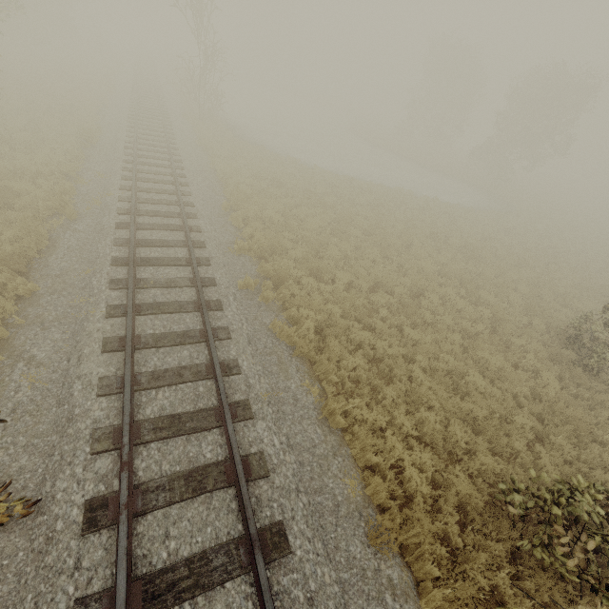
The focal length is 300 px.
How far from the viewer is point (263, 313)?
8.14 m

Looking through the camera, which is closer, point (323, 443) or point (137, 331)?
point (323, 443)

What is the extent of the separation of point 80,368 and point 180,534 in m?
3.44

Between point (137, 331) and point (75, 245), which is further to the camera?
point (75, 245)

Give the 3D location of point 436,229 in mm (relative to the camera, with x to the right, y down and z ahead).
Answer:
(7581, -4297, 17516)

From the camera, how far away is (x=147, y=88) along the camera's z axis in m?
27.6

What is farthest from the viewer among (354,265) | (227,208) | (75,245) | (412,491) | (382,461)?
(227,208)

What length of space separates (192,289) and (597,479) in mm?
10445

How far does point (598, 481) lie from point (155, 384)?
985 cm

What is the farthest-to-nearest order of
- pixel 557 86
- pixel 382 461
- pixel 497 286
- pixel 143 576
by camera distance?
pixel 557 86
pixel 497 286
pixel 382 461
pixel 143 576

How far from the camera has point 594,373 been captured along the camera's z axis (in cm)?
955

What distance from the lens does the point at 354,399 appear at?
727 cm

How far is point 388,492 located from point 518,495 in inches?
86.1

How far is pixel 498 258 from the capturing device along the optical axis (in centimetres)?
1677

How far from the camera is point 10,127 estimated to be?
1352cm

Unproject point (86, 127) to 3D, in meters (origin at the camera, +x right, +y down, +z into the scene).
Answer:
(-10.56, -8.53, 14.72)

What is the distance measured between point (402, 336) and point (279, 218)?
7.08 m

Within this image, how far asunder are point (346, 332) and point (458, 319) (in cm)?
518

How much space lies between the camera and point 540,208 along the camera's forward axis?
29.5 meters

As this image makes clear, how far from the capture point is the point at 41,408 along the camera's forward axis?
501 centimetres

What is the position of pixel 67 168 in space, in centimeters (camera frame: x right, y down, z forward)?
(-939, -536, 1205)

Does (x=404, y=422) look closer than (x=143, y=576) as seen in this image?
No

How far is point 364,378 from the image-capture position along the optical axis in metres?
7.66
